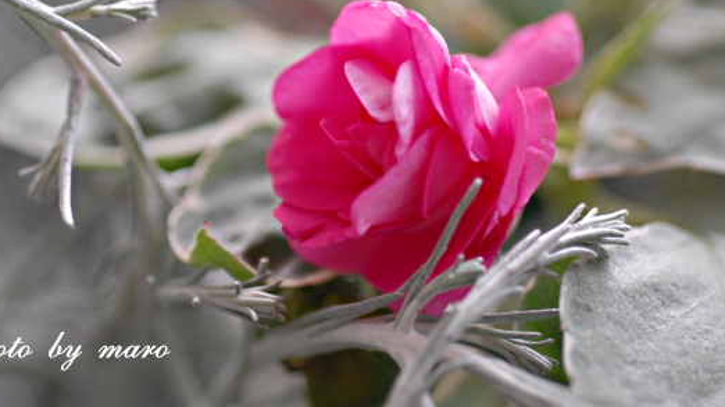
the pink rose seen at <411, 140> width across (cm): 3.7
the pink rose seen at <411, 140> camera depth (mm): 92
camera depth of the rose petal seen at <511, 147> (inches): 3.6
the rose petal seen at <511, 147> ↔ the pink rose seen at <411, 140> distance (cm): 1.0
